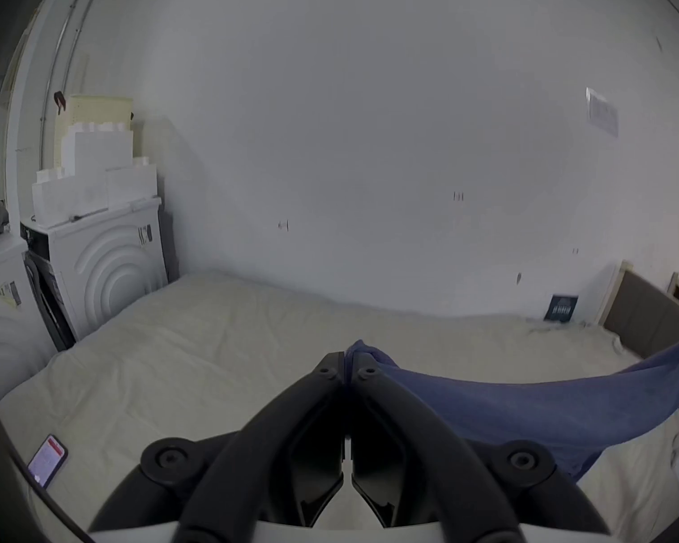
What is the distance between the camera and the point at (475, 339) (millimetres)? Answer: 671 millimetres.
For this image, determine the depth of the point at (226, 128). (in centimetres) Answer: 79.1 centimetres.
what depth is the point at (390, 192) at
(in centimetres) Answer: 73.7 centimetres.
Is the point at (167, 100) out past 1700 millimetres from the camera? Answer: No.
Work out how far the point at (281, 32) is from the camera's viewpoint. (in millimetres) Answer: 610 millimetres.
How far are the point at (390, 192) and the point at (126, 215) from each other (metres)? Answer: 1.044 metres.
